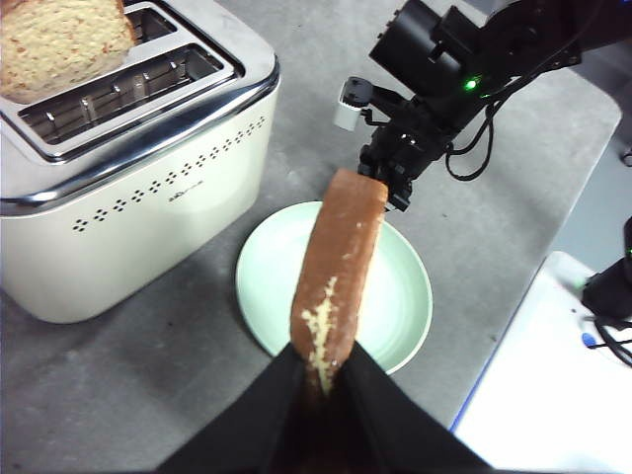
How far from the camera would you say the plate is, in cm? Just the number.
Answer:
48
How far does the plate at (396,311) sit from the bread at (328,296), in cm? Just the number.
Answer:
39
